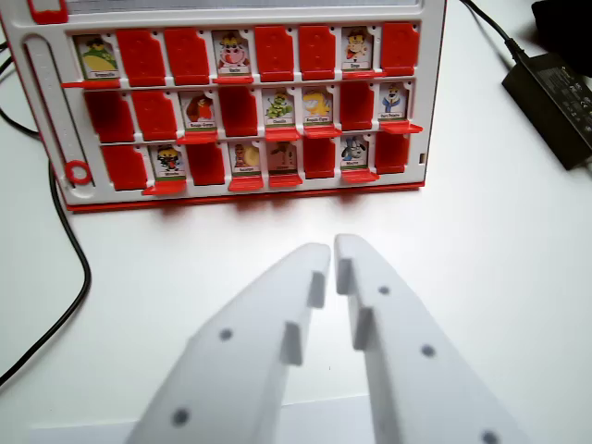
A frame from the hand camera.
Input: How wide does the hand have to open to take the cartoon face card at pixel (95, 53) in inches? A rough figure will do. Return JSON.
Output: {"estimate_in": 1}
Input: please estimate depth for the cartoon face card at pixel (95, 53)
I need it in inches. A rough figure will do. Return JSON.
Output: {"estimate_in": 9}
